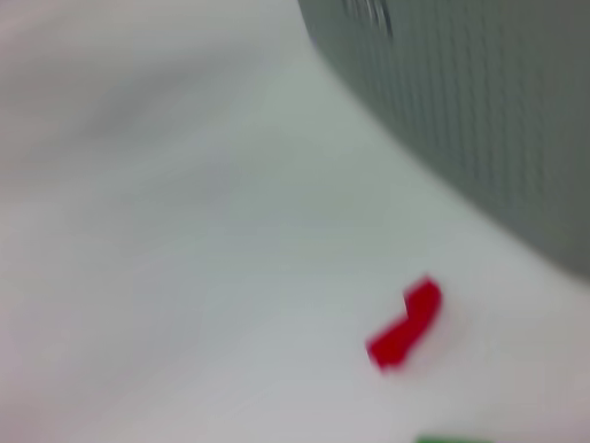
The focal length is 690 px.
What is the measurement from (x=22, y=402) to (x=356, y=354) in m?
0.180

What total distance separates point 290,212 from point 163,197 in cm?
9.5

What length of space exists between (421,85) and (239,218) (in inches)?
5.70

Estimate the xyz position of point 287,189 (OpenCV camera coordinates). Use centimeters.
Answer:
(-0.5, -2.0, 43.6)

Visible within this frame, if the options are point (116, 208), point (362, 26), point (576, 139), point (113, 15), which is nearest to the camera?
point (576, 139)

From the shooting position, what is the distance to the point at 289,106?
0.499 metres

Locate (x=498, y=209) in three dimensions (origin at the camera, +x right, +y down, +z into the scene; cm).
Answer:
(10.2, -0.6, 35.2)

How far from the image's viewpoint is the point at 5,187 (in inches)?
20.36

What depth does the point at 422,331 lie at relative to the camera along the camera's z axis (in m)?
0.329

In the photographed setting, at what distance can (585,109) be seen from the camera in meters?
0.244

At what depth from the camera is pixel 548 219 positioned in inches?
12.34

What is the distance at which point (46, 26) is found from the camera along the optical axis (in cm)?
69.6

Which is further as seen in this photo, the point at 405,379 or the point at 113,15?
the point at 113,15

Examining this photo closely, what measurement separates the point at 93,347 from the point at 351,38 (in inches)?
8.89

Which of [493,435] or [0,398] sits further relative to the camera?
[0,398]

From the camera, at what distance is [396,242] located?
1.255 feet

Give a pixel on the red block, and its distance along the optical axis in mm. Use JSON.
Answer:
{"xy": [406, 326], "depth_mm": 329}

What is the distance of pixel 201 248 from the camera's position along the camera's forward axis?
1.374ft
